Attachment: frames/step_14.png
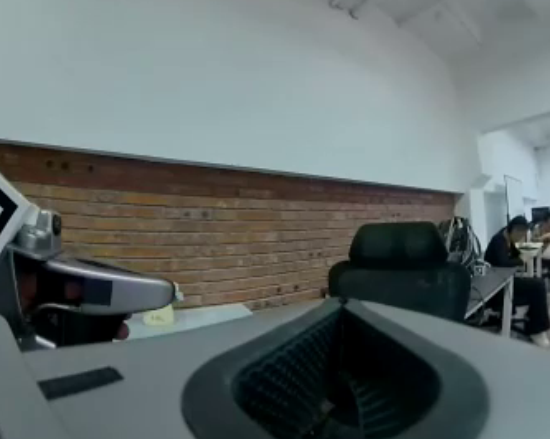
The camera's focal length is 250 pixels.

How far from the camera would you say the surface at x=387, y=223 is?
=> 87cm
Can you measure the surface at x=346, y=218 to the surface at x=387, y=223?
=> 69cm
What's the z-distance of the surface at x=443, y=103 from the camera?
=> 194cm
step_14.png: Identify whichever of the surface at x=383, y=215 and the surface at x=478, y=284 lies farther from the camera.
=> The surface at x=383, y=215
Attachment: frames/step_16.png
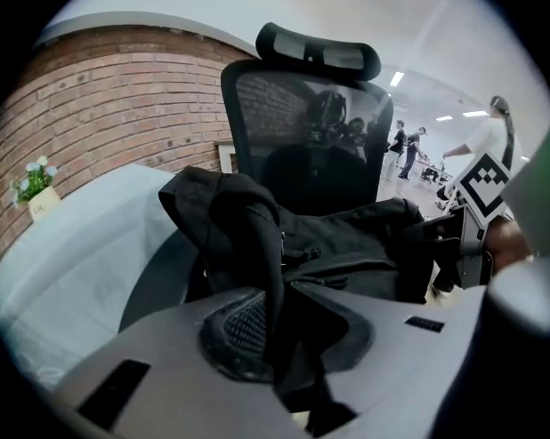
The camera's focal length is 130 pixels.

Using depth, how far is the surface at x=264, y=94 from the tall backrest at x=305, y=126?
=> 13cm
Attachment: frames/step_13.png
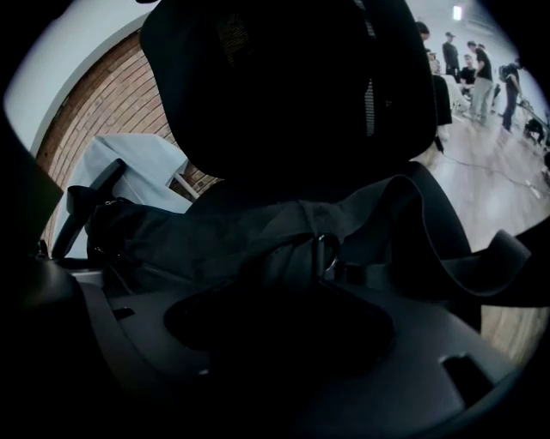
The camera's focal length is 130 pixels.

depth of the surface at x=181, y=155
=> 62cm
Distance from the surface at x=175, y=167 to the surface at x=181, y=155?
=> 9cm
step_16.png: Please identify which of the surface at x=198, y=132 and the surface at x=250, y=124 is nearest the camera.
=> The surface at x=250, y=124
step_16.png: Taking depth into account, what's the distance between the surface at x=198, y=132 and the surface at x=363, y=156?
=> 82cm
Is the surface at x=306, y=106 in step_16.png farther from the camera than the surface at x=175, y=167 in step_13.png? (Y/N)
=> N
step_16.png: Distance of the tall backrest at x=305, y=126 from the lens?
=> 30cm
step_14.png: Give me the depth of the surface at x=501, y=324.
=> 156cm
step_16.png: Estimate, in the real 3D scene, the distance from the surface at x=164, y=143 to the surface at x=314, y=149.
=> 70cm
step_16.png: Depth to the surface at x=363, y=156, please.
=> 33cm
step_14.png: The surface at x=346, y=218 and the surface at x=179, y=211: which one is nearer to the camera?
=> The surface at x=179, y=211
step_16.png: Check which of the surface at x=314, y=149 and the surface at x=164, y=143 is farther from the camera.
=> The surface at x=164, y=143
